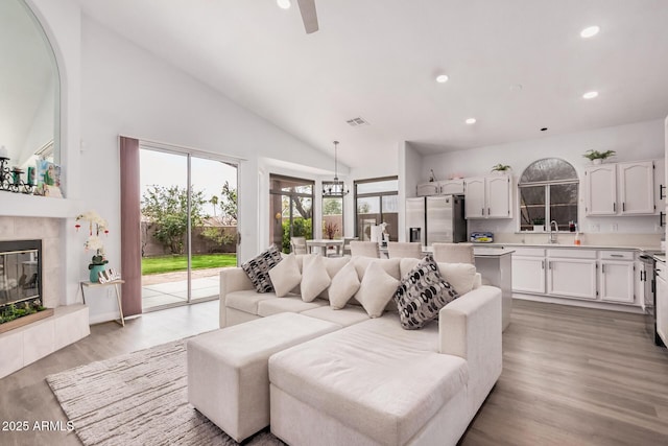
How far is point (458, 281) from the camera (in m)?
2.46
